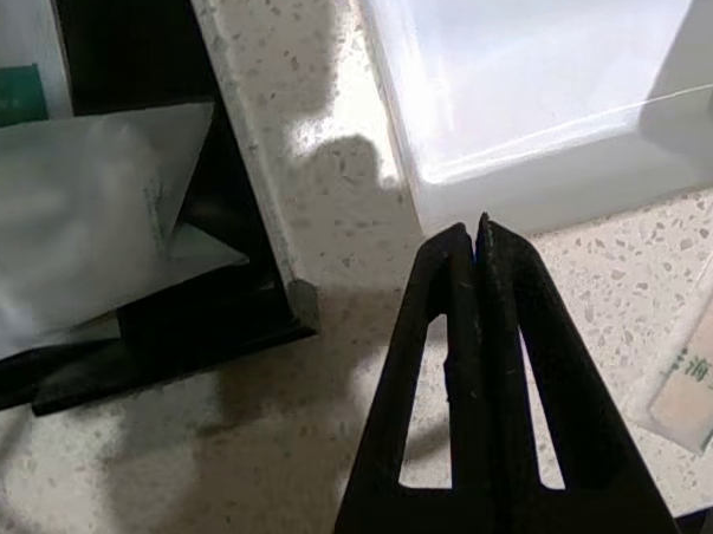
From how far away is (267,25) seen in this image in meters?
0.252

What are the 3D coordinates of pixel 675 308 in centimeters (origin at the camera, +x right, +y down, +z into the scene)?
(12.0, 1.6, 28.0)

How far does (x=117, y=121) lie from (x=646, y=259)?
185 mm

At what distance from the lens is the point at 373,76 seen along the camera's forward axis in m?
0.260

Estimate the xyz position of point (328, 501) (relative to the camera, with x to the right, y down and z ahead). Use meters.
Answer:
(-0.010, 0.088, 0.289)

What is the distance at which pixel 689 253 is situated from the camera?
0.275m

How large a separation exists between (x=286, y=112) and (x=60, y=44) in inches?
2.75

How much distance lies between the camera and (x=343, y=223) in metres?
0.267

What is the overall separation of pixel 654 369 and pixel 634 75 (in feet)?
0.401

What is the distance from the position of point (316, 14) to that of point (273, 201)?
0.062 m

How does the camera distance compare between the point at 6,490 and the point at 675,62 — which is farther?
the point at 675,62

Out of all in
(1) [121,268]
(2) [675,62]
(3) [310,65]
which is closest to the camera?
(1) [121,268]

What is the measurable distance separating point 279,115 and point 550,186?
0.112 metres

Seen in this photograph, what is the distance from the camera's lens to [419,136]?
0.295m

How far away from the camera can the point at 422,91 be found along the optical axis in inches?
11.67

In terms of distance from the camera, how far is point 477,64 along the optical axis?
0.303m

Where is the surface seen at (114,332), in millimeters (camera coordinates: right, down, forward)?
(-74, 20, 242)

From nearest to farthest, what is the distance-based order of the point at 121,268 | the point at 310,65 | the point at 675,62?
1. the point at 121,268
2. the point at 310,65
3. the point at 675,62

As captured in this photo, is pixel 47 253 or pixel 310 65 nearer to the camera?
pixel 47 253

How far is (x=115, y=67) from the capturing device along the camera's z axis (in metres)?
0.239

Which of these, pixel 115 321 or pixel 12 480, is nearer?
pixel 115 321

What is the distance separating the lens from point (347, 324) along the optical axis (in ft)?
0.901

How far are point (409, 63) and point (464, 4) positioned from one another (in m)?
0.033
